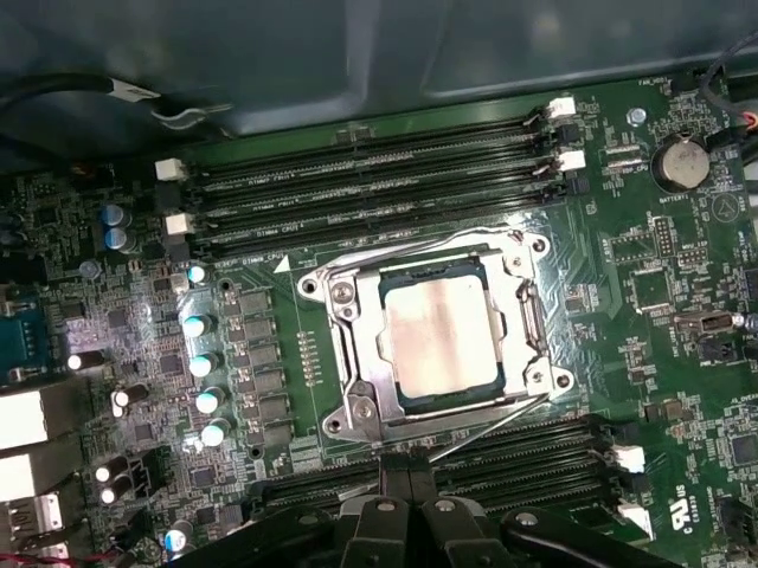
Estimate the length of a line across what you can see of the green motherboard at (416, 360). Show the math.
Physical size ≈ 27.0 cm
Opposite edges: (93, 408), (748, 312)
Size in pixels = √((748 - 93)² + (408 - 312)²) = 662 px
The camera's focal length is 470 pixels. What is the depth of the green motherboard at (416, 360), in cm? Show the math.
Depth = focal length × physical size / size in pixels = 470 × 27.0 / 662 = 19.2 cm
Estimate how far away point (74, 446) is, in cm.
17.3
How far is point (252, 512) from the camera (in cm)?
17.8
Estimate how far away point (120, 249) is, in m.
0.174
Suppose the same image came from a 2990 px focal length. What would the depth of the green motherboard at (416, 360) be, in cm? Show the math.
Depth = focal length × physical size / size in pixels = 2990 × 27.0 / 662 = 121.9 cm
